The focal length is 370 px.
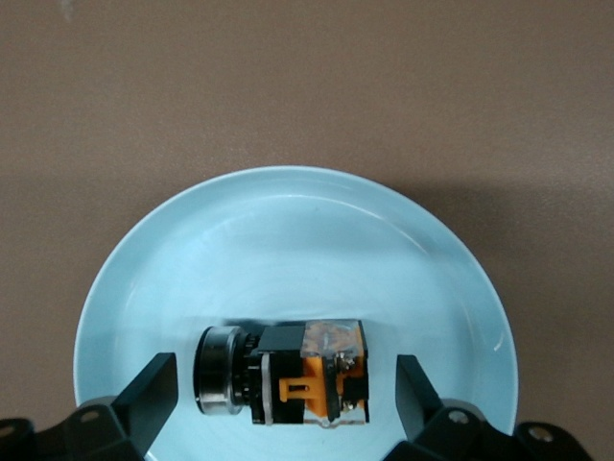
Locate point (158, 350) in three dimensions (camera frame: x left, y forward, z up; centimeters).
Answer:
(6.9, 16.9, -5.3)

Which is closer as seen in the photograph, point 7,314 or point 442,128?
point 442,128

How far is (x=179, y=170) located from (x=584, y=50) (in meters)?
0.177

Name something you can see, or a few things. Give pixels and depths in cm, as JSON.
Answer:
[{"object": "shallow round light-blue plate", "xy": [287, 240], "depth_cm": 16.0}, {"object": "orange switch", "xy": [287, 385], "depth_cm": 13.7}]

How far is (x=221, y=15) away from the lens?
0.157 m

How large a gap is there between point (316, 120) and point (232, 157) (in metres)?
0.040

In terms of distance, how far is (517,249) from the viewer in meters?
0.162

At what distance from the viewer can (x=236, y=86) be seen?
0.160 metres

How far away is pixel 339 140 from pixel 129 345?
130 millimetres

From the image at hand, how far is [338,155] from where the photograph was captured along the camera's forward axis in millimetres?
161

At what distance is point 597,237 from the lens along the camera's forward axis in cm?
15.9

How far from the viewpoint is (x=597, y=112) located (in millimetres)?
153

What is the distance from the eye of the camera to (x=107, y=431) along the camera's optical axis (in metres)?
0.098

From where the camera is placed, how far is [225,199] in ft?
0.504

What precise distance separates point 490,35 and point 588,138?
0.060 meters

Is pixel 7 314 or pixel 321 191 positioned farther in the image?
pixel 7 314

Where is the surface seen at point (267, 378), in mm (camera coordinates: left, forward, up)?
(16, 137, -53)
